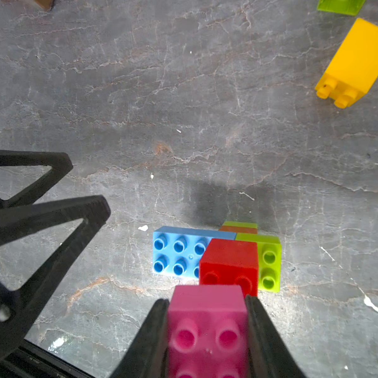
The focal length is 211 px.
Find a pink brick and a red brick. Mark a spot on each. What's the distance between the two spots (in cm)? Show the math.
Pink brick: at (206, 330), depth ~ 8.0 cm
Red brick: at (229, 258), depth ~ 12.0 cm
Gap in the image plane ~ 1.8 cm
Depth gap = 12.0 - 8.0 = 4.0 cm
Straight-line distance = sqrt(gap in the image plane**2 + depth gap**2) = sqrt(1.8**2 + 4.0**2) = 4.4 cm
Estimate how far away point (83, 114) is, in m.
0.24
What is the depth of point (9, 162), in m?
0.16
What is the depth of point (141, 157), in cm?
22.8
